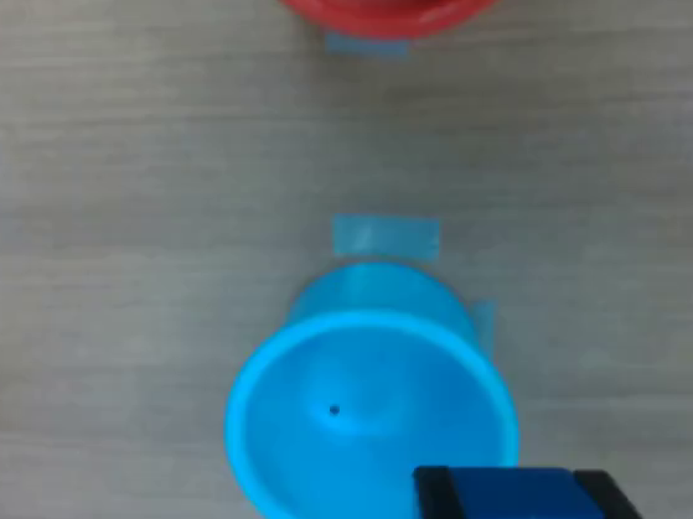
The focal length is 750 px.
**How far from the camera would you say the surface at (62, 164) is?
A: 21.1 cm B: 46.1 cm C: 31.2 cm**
C: 31.2 cm

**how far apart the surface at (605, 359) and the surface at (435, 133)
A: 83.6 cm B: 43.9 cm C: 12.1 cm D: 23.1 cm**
C: 12.1 cm

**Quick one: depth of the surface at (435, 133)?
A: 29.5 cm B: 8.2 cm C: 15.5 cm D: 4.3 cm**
A: 29.5 cm

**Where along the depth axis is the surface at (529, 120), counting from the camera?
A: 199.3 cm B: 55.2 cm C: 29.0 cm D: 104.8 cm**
C: 29.0 cm

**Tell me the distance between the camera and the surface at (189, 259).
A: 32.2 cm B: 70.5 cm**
A: 32.2 cm

